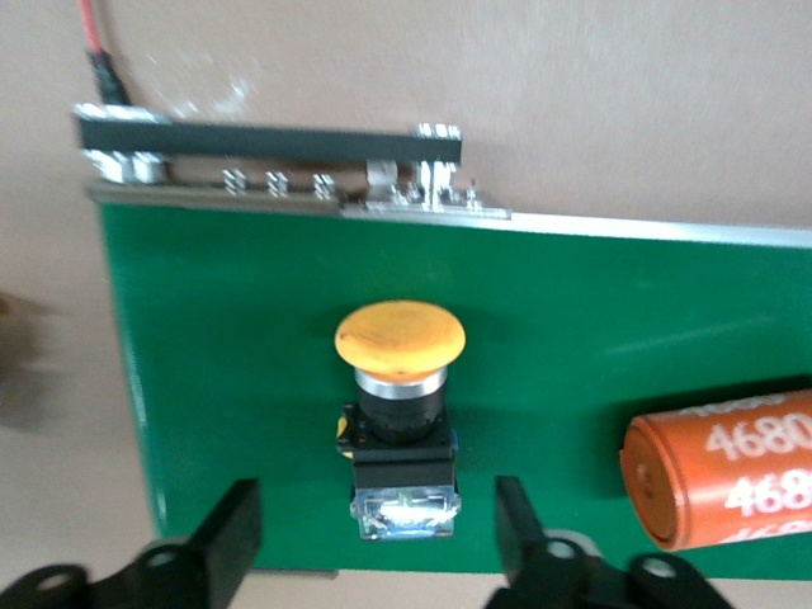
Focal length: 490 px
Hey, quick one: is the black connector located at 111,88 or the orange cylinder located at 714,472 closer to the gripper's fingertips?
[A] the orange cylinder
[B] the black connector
[A]
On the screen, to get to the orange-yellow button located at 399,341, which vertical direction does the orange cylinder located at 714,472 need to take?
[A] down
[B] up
[B]
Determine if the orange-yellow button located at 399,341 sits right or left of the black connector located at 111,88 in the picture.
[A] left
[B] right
[B]
